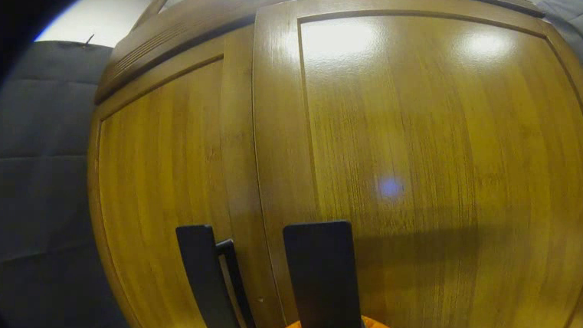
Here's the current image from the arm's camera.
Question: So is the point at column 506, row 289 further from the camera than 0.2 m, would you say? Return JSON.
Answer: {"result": false}

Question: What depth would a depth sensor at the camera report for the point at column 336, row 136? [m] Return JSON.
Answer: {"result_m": 0.142}

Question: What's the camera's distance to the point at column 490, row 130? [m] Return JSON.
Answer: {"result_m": 0.113}

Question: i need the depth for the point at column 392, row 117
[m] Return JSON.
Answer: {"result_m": 0.134}

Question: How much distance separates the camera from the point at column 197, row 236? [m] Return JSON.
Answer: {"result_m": 0.132}

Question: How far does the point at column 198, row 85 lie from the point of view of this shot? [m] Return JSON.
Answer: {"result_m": 0.196}

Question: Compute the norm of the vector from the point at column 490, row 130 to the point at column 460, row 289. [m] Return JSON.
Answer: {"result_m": 0.116}

